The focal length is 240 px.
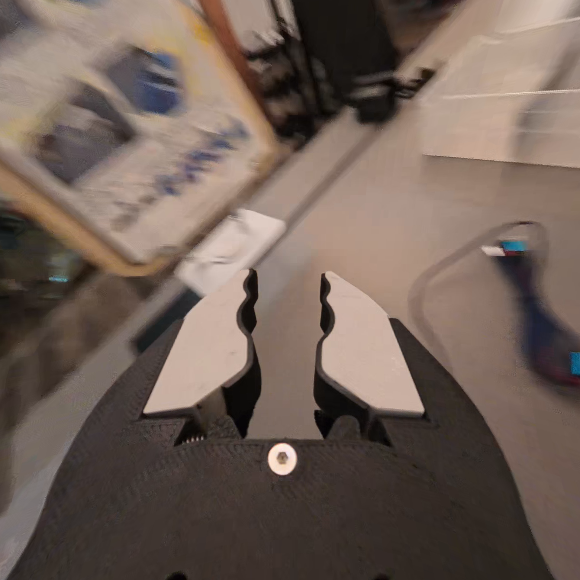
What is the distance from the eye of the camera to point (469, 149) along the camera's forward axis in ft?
1.366

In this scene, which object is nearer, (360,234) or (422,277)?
(422,277)

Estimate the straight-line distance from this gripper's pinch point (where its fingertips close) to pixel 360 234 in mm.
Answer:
318

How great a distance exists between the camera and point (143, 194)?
338 millimetres

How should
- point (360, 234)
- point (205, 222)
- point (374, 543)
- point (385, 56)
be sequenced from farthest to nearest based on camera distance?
point (385, 56), point (360, 234), point (205, 222), point (374, 543)

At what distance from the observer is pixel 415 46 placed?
8.326 feet

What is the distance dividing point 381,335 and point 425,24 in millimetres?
4325

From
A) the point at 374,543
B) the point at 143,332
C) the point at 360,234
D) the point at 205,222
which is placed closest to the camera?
the point at 374,543

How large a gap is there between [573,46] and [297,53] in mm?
2309

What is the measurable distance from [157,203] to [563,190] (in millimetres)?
562

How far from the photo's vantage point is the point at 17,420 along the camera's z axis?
1637 mm

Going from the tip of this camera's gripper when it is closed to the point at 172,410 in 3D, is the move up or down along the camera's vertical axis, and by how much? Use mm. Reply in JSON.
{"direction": "down", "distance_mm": 40}

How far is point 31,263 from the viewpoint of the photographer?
3356mm

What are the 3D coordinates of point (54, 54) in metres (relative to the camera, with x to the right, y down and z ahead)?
(-0.260, -0.260, 0.269)

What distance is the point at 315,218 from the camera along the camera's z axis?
1.610 ft

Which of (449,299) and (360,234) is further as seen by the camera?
(360,234)

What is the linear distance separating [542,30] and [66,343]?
2.792 m

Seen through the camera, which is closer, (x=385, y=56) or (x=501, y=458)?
(x=501, y=458)

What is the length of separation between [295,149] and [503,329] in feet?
7.881

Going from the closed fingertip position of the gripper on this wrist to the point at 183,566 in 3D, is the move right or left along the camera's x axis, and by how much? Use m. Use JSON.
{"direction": "left", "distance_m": 0.016}

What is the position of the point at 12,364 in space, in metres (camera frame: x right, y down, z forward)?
(-2.366, 0.634, 2.073)

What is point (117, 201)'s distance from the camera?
1.067 feet

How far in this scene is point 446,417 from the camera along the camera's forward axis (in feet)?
0.200

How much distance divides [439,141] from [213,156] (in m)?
0.397

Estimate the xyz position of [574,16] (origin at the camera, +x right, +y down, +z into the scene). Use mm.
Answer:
(702, -675, 601)

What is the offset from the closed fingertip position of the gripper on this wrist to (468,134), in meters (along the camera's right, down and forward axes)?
(0.294, -0.245, 0.256)

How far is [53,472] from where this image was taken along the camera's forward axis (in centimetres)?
38.1
